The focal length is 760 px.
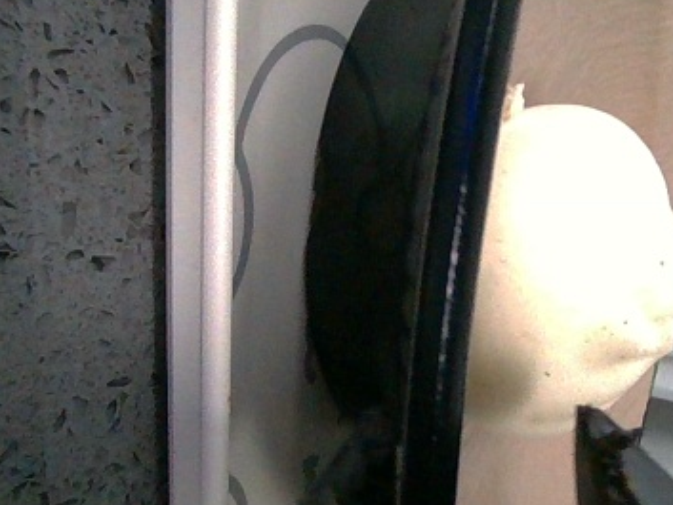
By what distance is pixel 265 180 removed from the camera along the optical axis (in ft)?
0.38

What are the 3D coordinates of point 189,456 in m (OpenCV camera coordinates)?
(-0.020, 0.028, 0.106)

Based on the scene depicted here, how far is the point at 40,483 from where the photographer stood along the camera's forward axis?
0.314ft

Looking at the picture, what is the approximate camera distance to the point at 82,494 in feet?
0.34

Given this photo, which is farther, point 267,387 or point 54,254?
point 267,387

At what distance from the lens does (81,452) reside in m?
0.10

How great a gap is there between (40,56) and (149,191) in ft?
0.07

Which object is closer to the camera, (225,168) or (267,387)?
(225,168)

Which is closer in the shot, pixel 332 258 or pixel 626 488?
pixel 626 488

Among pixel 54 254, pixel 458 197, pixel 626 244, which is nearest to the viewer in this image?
pixel 458 197

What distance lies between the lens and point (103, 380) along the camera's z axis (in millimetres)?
102

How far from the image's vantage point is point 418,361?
0.224ft

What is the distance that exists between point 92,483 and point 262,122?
0.06 m

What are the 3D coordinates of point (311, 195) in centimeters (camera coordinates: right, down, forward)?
(-0.4, -0.9, 12.7)

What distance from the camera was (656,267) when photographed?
0.12 metres

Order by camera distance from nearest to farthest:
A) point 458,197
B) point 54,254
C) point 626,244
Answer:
point 458,197, point 54,254, point 626,244

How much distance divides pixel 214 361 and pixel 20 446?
24mm

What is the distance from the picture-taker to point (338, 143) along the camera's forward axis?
125 millimetres

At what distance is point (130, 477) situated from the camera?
109mm

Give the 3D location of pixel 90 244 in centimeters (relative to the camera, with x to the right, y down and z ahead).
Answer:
(-3.0, -0.1, 9.7)

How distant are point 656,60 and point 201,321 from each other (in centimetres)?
16.0

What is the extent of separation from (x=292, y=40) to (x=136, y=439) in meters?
0.06
